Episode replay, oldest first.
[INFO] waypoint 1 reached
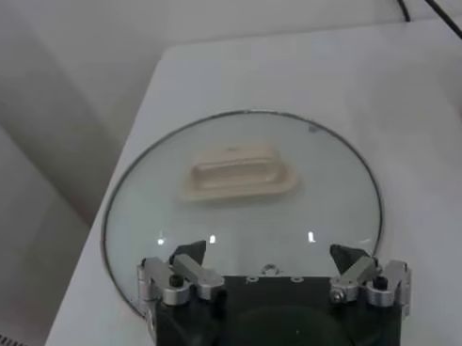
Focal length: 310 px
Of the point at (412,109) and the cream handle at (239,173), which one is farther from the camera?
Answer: the point at (412,109)
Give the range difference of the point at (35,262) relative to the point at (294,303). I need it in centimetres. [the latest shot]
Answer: 45.9 cm
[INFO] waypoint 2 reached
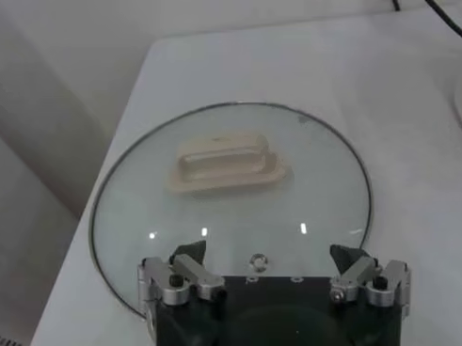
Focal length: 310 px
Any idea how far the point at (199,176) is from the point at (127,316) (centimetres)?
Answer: 13.2 cm
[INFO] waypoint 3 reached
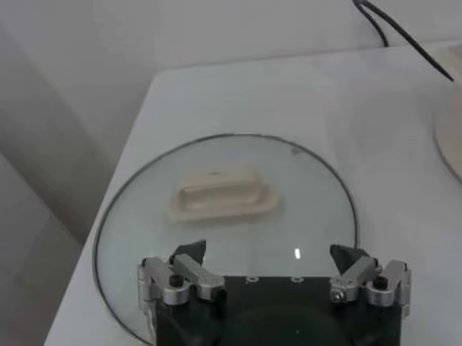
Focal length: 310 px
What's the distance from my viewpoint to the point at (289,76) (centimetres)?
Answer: 53.9 cm
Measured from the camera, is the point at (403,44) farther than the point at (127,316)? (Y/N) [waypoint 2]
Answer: Y
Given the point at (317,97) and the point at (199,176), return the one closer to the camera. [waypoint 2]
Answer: the point at (199,176)
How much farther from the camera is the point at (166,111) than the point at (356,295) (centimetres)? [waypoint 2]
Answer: 28.8 cm
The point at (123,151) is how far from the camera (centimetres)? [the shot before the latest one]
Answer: 38.8 cm
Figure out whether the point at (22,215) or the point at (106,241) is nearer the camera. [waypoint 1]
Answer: the point at (106,241)
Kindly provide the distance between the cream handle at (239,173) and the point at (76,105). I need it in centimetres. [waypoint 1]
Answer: 53.9 cm
